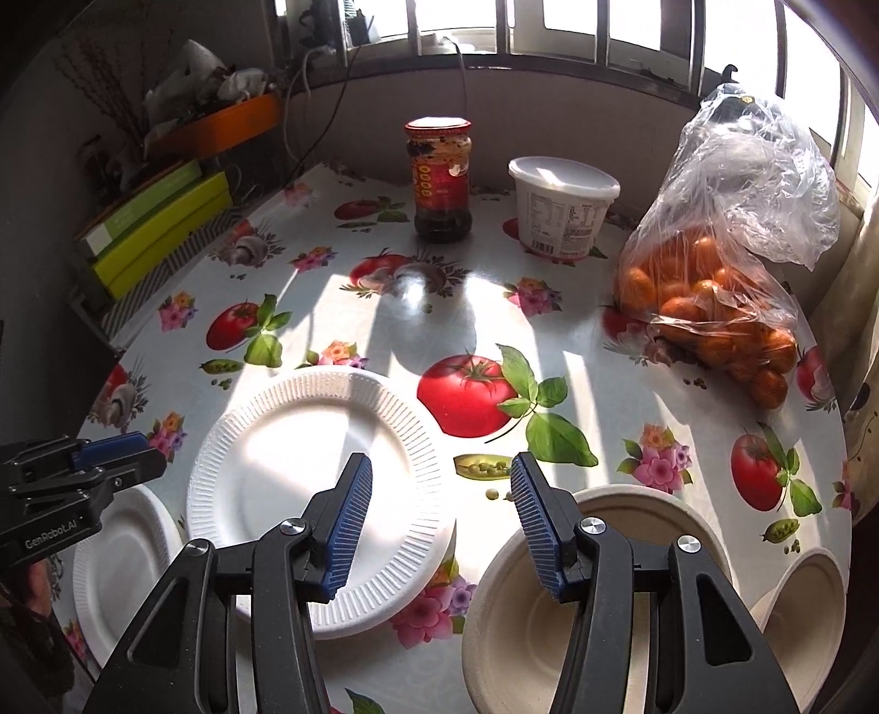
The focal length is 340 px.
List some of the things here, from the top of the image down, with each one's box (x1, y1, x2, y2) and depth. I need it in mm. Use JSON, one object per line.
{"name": "orange tray", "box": [150, 93, 281, 160], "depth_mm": 363}
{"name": "glass jar with red lid", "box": [405, 117, 472, 243], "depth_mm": 270}
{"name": "white plastic tub", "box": [509, 157, 620, 260], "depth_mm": 272}
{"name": "orange fruit", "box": [688, 236, 724, 280], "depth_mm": 212}
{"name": "orange fruit", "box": [619, 267, 657, 314], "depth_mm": 248}
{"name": "orange fruit", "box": [692, 280, 720, 321], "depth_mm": 214}
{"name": "orange fruit", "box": [658, 281, 691, 304], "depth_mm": 238}
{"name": "orange fruit", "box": [659, 297, 706, 322], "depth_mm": 224}
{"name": "orange fruit", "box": [697, 334, 736, 369], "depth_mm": 214}
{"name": "white paper plate", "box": [187, 366, 454, 639], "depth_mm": 195}
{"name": "beige paper bowl", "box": [462, 484, 730, 714], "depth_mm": 119}

